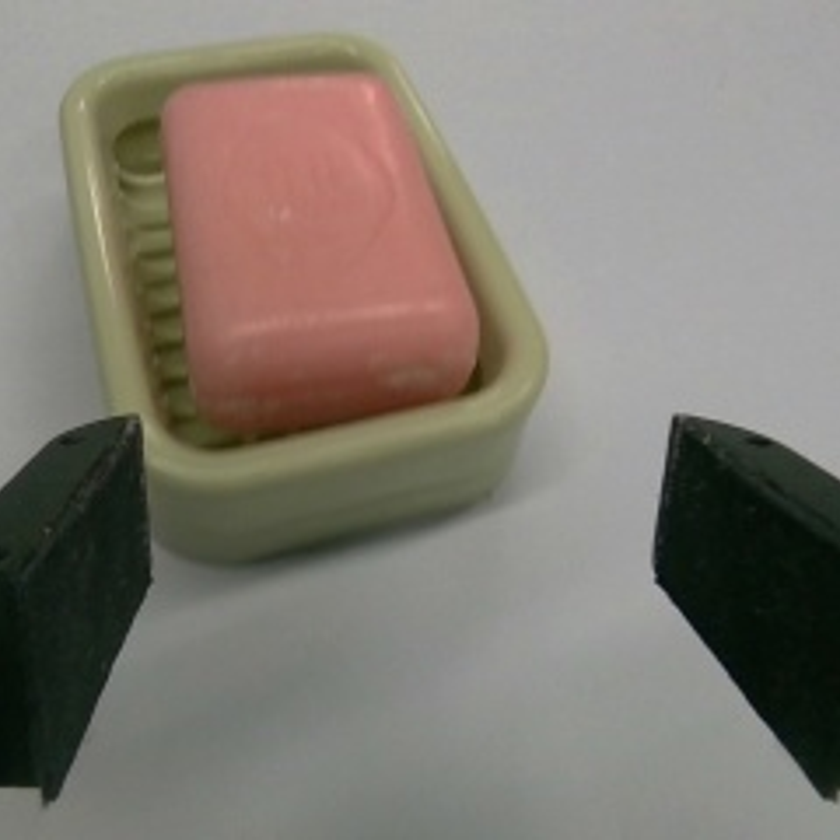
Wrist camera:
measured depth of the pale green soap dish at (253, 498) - 5 in
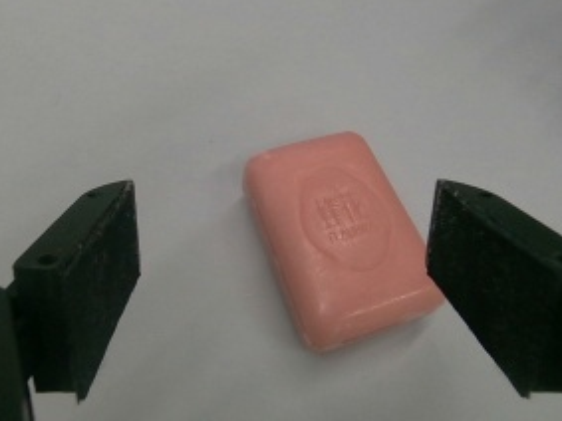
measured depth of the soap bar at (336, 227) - 6 in
